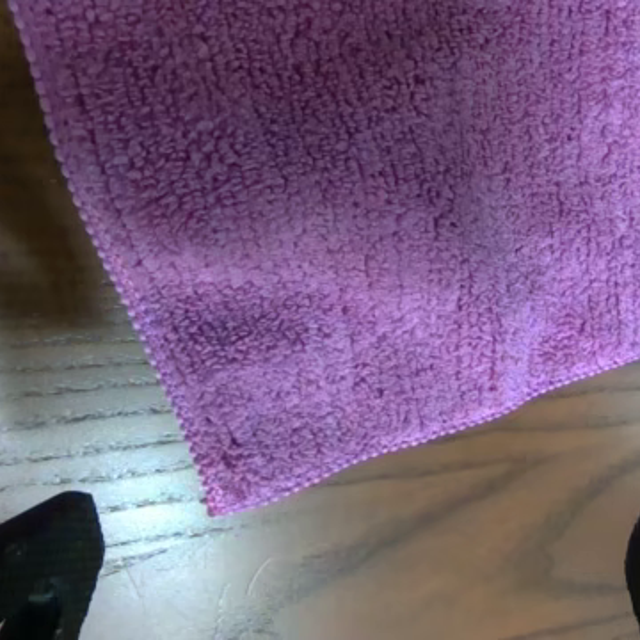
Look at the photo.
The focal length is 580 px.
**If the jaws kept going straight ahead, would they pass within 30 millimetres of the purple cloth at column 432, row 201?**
no

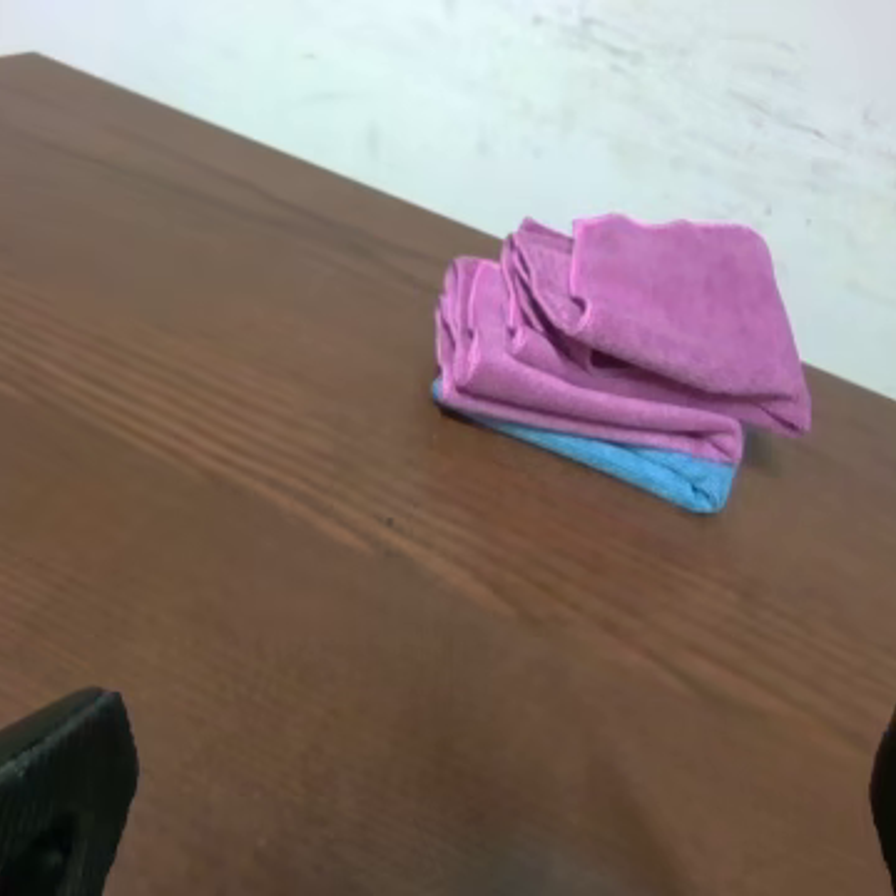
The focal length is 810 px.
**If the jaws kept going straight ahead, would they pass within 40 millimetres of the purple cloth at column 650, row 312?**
no

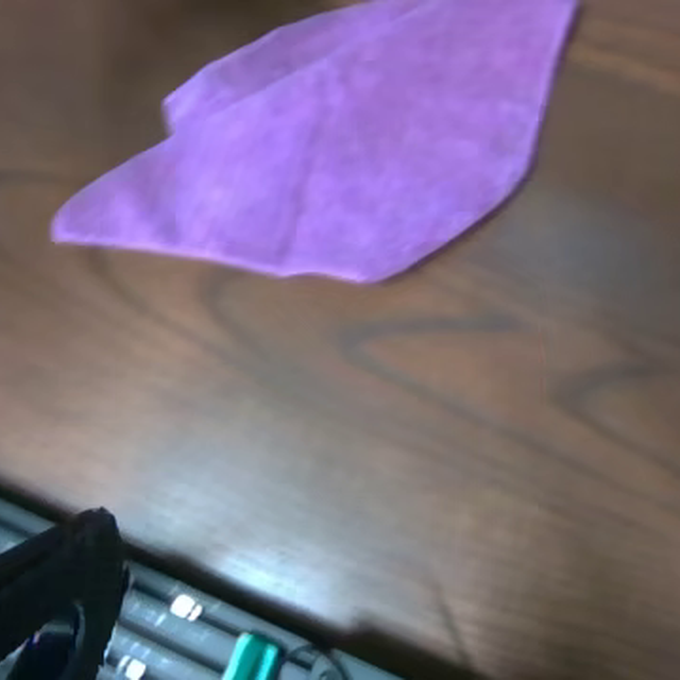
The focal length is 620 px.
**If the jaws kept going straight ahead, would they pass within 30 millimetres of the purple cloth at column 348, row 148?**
no

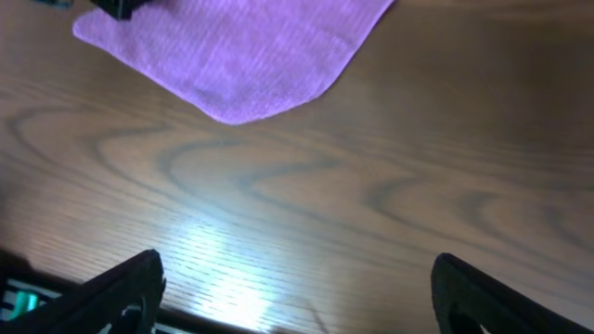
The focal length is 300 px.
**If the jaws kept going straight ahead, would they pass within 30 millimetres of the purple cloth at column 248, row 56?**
no

